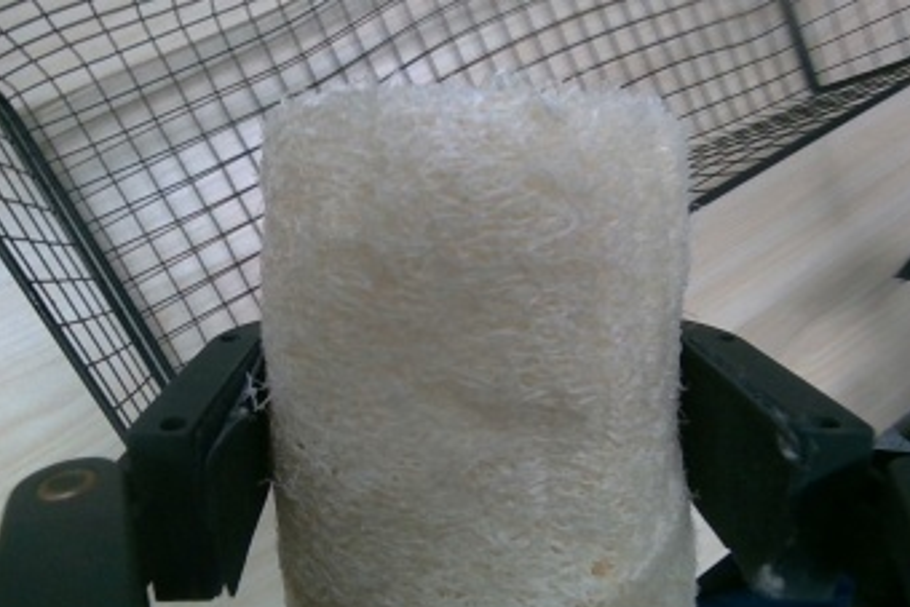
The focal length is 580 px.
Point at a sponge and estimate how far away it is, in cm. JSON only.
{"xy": [477, 362], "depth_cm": 6.8}
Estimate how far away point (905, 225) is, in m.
0.338
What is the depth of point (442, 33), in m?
0.257
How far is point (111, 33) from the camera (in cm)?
22.0
